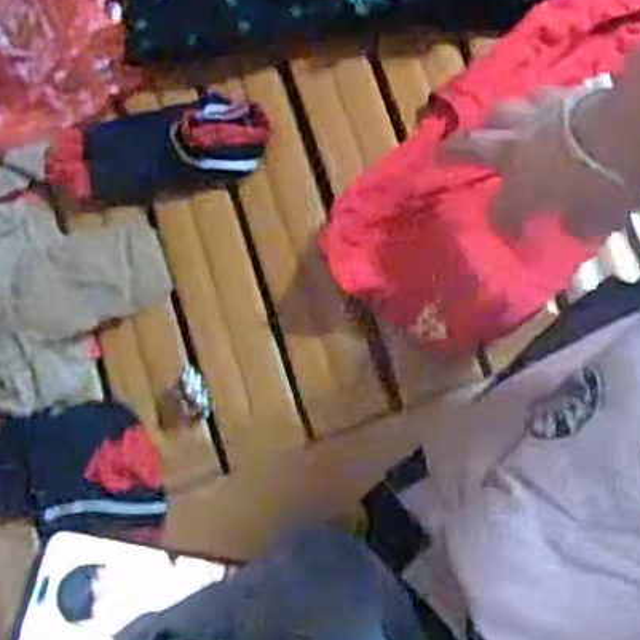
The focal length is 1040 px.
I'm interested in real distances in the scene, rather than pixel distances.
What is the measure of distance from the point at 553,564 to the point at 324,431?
181 millimetres

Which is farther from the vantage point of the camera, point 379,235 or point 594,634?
point 379,235

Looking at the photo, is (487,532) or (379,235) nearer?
(487,532)

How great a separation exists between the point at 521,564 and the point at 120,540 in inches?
10.34

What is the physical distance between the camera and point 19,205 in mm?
735

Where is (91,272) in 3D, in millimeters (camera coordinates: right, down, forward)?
(-154, -33, 722)

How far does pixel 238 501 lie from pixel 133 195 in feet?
0.74

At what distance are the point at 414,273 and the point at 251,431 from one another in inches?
5.85

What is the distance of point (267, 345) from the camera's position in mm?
706

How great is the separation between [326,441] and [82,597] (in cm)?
17.7

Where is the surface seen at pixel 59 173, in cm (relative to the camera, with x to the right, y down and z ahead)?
(-17.7, -10.1, 73.0)

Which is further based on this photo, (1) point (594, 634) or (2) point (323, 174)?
(2) point (323, 174)

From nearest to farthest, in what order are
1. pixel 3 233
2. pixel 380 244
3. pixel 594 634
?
pixel 594 634 < pixel 380 244 < pixel 3 233

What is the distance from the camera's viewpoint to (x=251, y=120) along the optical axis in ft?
2.31

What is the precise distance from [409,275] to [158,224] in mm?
192

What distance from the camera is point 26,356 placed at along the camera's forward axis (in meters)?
0.70

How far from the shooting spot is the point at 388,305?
2.149 feet

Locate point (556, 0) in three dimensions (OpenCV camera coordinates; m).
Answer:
(0.157, -0.212, 0.676)

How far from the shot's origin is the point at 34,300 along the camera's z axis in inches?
27.99

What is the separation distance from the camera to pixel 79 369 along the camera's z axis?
70.4 centimetres

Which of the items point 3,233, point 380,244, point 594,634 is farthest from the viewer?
point 3,233

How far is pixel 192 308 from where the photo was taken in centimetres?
72.3

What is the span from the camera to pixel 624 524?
0.55 metres
